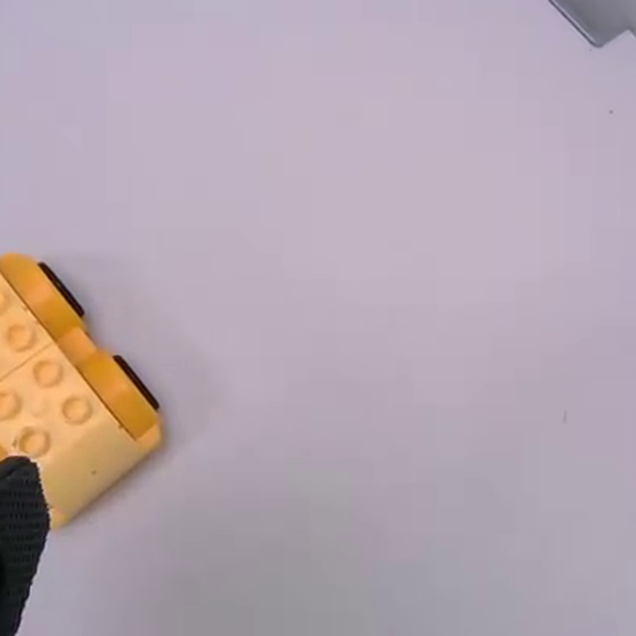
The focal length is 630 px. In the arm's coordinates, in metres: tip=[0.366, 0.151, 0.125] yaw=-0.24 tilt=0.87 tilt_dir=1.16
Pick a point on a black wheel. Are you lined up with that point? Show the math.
Black wheel: at (129, 372)
Where the gripper would land if lowered vertically: (262, 511)
Offset right in the image ≈ -0.053 m
Offset up in the image ≈ 0.049 m
Image right, in the arm's axes = (cos(yaw), sin(yaw)) = (cos(-0.24), sin(-0.24)) = (0.971, -0.238)
Image up, in the arm's axes = (-sin(yaw), cos(yaw)) = (0.238, 0.971)
Move = offset right · image right + offset up · image up = -0.053 · (0.971, -0.238) + 0.049 · (0.238, 0.971) = (-0.040, 0.060) m
Target = tip + move = (0.366, 0.151) + (-0.040, 0.060) = (0.326, 0.211) m
Length of the move = √((-0.040)² + 0.060²) = 0.072 m
Lined up (within 0.02 m)? 0.072 ≥ 0.02, so no
